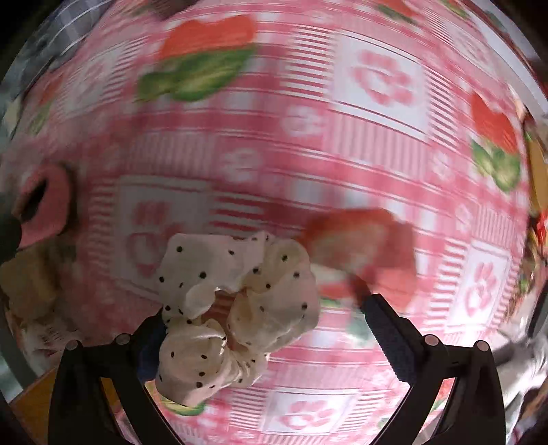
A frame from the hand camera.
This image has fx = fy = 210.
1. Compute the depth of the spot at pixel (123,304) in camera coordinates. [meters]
About 0.10 m from the camera.
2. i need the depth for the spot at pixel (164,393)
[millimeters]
55 mm from the camera.
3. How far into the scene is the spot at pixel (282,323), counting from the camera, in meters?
I'd say 0.07 m.
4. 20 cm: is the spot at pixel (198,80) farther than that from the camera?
No.
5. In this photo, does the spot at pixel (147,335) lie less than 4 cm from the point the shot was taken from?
No.
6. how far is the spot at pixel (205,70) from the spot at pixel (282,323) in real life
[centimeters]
Around 13 cm.
